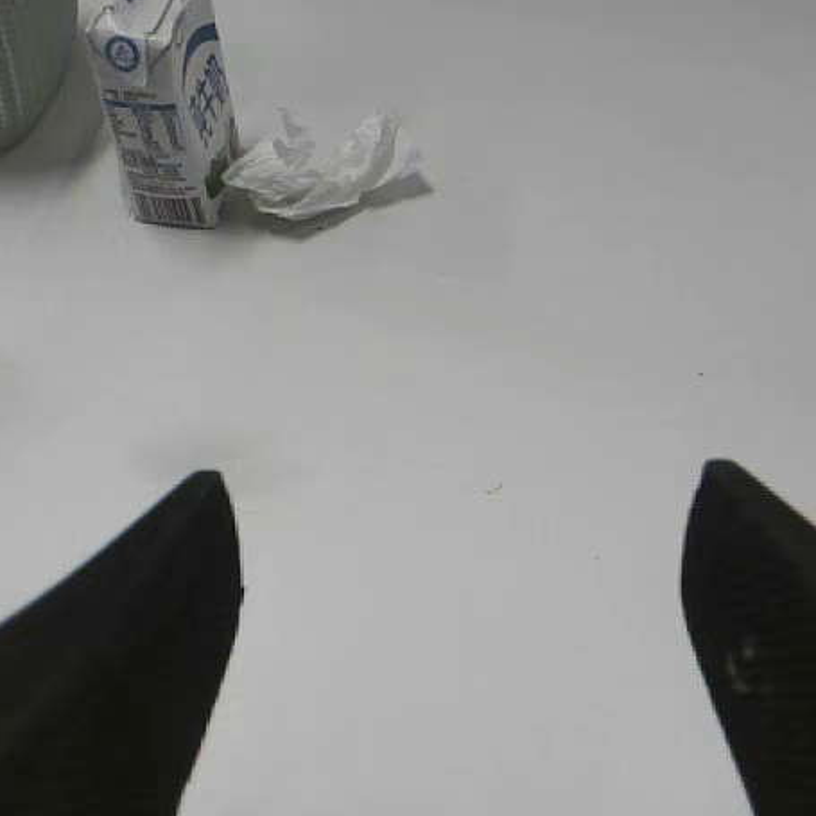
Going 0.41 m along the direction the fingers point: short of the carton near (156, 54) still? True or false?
false
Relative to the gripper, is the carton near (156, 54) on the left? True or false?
true
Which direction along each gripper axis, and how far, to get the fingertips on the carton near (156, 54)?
left 0.121 m, then up 0.035 m, then forward 0.281 m
